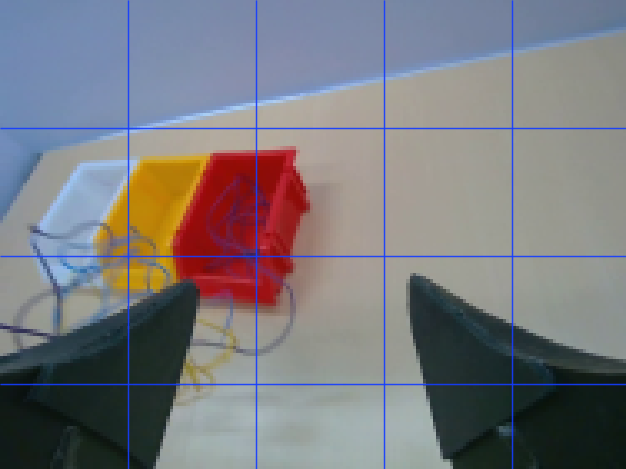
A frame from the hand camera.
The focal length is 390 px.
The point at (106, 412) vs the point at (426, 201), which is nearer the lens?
point at (106, 412)
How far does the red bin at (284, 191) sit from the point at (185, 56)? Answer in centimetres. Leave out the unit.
34.1
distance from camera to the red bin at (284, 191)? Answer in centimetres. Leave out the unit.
42.9
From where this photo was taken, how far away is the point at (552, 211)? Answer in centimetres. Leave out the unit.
40.5
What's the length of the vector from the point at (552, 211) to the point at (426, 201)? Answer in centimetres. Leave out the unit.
13.0
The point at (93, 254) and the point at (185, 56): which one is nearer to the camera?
point at (93, 254)
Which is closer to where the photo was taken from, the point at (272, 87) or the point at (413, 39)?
point at (413, 39)
